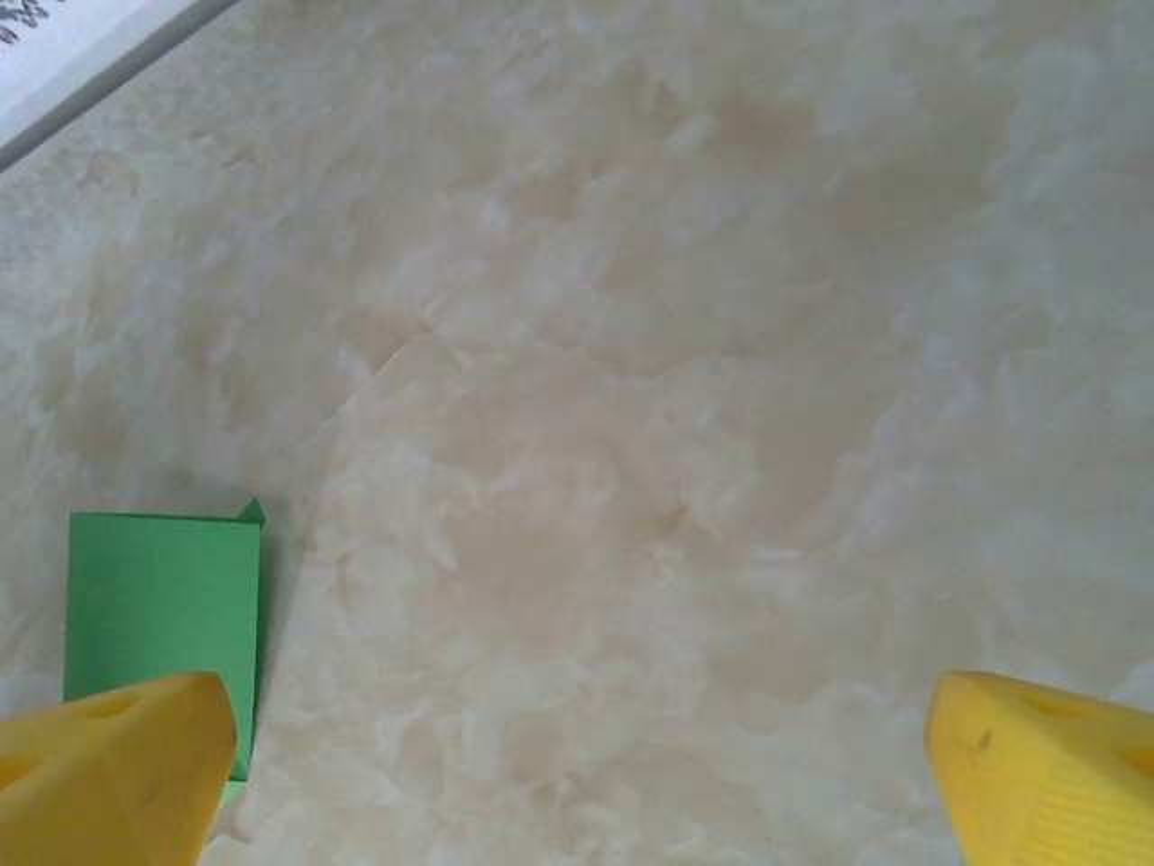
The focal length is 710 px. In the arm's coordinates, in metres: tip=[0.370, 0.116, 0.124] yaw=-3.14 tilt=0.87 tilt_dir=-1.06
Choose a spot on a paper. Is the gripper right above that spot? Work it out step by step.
Paper: at (159, 596)
Spot straight below the gripper: (791, 676)
Error right in the image: about -0.245 m
Error up in the image: about 0.027 m
Image right, in the arm's axes = (cos(yaw), sin(yaw)) = (cos(-3.14), sin(-3.14)) = (-1.000, -0.002)
Image up, in the arm's axes = (-sin(yaw), cos(yaw)) = (0.002, -1.000)
Move = error right * image right + error up * image up = -0.245 * (-1.000, -0.002) + 0.027 * (0.002, -1.000) = (0.245, -0.027) m
Goal = tip + move = (0.370, 0.116) + (0.245, -0.027) = (0.615, 0.089) m
Distance to move = sqrt(0.245^2 + (-0.027)^2) = 0.246 m
Lined up (within 0.02 m)? 0.246 >= 0.02, so no
